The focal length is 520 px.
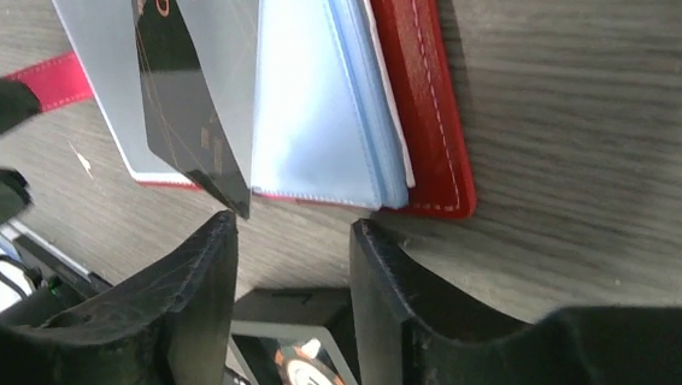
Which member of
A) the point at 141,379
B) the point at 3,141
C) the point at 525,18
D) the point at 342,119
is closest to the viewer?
the point at 141,379

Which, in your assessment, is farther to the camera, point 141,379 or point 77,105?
point 77,105

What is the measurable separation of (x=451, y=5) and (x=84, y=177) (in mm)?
242

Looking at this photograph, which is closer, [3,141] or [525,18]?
[525,18]

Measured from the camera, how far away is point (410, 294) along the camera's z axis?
0.091 m

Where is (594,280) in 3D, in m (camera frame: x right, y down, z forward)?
(0.054, 0.019, 0.115)

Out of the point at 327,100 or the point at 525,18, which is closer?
the point at 525,18

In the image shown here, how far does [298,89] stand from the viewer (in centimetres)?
12.7

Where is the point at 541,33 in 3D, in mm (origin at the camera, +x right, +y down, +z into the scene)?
(37, -29, 97)

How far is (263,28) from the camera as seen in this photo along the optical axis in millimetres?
124

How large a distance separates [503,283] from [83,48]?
167mm

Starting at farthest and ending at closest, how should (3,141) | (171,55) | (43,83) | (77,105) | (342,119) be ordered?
(3,141)
(77,105)
(43,83)
(171,55)
(342,119)

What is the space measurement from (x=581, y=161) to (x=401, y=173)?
0.038 m

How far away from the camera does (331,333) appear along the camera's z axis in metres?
0.155

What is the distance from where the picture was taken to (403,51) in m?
0.109

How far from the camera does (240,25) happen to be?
12.9cm

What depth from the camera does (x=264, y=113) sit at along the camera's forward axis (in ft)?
0.459

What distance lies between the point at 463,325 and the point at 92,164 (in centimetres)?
24.1

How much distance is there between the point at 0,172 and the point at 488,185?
128 mm

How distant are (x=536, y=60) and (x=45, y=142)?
28.9 cm

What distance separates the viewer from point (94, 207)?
29.2 centimetres

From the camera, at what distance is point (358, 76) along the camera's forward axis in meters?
0.114

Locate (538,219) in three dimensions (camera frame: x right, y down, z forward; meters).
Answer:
(0.043, 0.006, 0.117)
